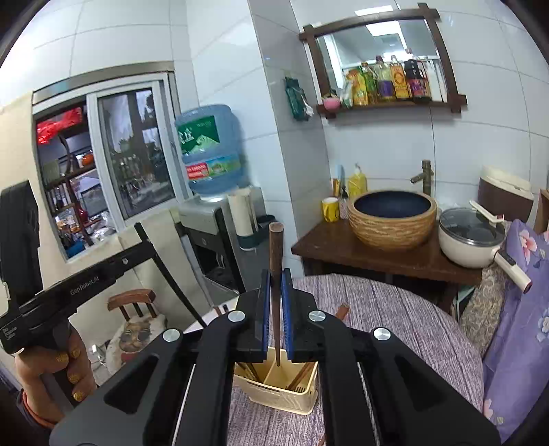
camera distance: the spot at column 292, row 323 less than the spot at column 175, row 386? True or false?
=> false
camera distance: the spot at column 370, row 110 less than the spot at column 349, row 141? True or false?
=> true
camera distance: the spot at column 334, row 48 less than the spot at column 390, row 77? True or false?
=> false
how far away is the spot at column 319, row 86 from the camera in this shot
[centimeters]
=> 93.4 cm
